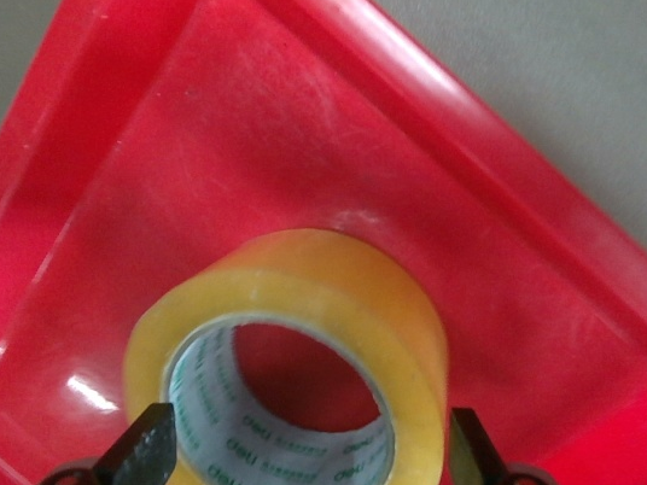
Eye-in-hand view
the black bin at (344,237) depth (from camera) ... not visible
depth reading for point (616,455) ... 16.3 cm
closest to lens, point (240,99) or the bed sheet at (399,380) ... not visible
can see the tray ... yes
the tape at (321,308) depth estimate ... 13.3 cm
